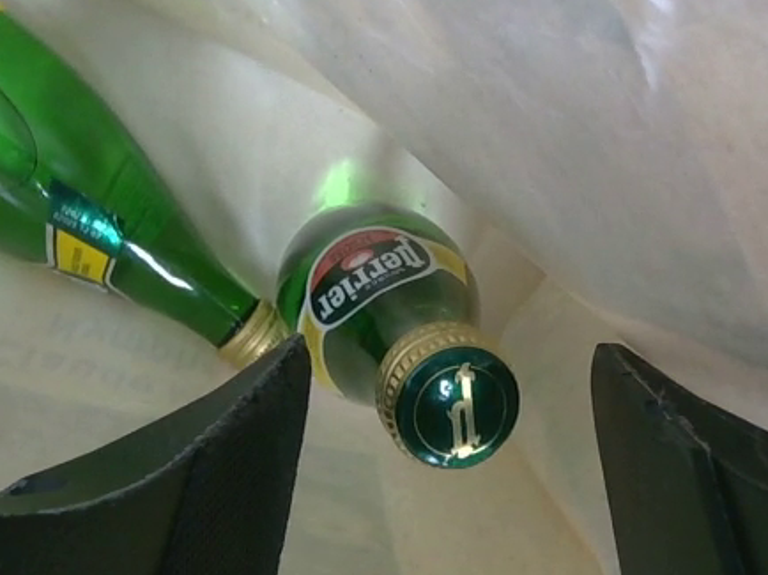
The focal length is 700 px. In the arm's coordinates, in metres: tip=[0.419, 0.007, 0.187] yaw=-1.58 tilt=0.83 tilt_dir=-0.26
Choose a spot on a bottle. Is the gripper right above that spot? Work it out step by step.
Bottle: pixel (20, 158)
Spot straight below the gripper: (456, 352)
Gap right in the picture: about -0.114 m
Gap up in the picture: about 0.048 m
Picture right, in the arm's axes = (cos(yaw), sin(yaw)) = (cos(-1.58), sin(-1.58)) = (-0.009, -1.000)
Picture up, in the arm's axes = (-sin(yaw), cos(yaw)) = (1.000, -0.009)
Move = gap right * picture right + gap up * picture up = -0.114 * (-0.009, -1.000) + 0.048 * (1.000, -0.009) = (0.049, 0.114) m
Target = tip + move = (0.419, 0.007) + (0.049, 0.114) = (0.468, 0.121) m
Distance to move = sqrt(0.049^2 + 0.114^2) = 0.124 m
Lined up (within 0.02 m)? 0.124 >= 0.02, so no
